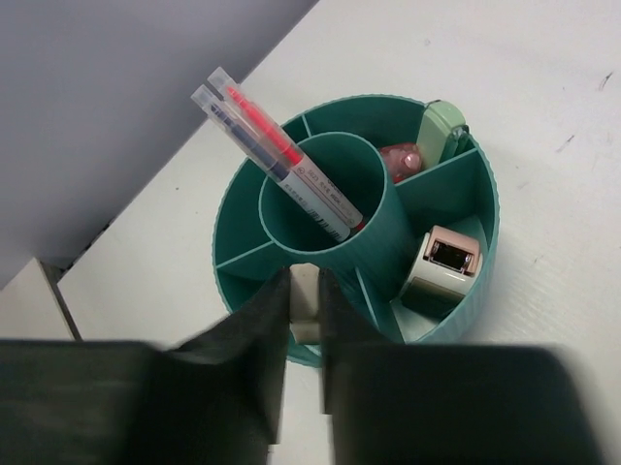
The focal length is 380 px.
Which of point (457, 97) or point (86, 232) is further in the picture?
point (86, 232)

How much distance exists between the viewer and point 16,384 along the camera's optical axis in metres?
0.03

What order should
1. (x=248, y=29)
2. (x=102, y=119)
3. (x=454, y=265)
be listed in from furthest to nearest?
(x=248, y=29)
(x=102, y=119)
(x=454, y=265)

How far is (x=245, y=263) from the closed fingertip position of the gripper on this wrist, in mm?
69

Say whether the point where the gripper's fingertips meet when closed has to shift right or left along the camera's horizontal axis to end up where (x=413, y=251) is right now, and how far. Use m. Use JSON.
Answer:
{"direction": "right", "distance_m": 0.057}

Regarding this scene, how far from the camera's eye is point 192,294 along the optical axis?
1.065ft

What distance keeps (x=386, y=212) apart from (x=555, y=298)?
13.5 cm

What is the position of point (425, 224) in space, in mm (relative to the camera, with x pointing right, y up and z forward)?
(62, 3, 221)

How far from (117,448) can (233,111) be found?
152 mm

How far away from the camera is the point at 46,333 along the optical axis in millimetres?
364

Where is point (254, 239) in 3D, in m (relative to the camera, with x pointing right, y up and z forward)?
(-0.041, -0.006, 0.243)

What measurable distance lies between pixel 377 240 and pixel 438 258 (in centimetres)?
2.9

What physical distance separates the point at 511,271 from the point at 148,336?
28.8 cm

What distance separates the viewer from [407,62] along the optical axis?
0.34 meters

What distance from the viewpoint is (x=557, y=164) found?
253 millimetres

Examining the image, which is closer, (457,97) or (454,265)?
(454,265)

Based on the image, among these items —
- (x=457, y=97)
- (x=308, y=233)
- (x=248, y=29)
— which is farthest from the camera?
(x=248, y=29)

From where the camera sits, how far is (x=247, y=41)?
440mm

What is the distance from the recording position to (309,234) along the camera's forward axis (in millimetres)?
212

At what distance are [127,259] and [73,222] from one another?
104 mm

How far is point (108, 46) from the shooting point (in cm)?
35.5

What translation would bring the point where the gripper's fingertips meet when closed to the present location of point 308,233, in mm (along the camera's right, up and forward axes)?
(0, 17, 62)

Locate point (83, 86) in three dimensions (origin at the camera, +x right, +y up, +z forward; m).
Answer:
(-0.225, 0.137, 0.359)

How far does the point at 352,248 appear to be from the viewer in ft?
0.53

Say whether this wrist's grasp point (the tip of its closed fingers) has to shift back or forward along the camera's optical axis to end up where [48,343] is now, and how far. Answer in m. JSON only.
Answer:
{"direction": "back", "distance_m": 0.115}

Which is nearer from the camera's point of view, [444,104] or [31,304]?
[444,104]

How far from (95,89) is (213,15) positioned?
144mm
